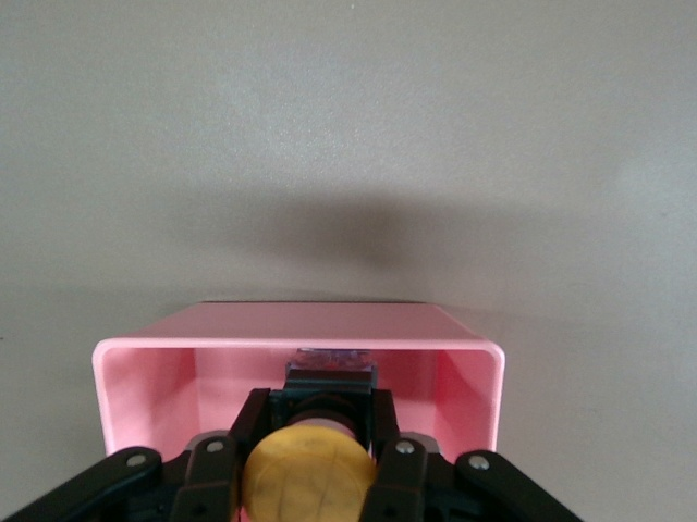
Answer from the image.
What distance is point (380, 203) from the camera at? Approximately 20.5cm.
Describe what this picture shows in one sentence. A black gripper with a round yellow part in front of it reaches into an open pink container against a plain grey surface.
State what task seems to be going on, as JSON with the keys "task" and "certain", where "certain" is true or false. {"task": "using a gripper to pick up, hold or place something at a pink container", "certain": false}
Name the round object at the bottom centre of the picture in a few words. A yellow disc, perhaps a cap
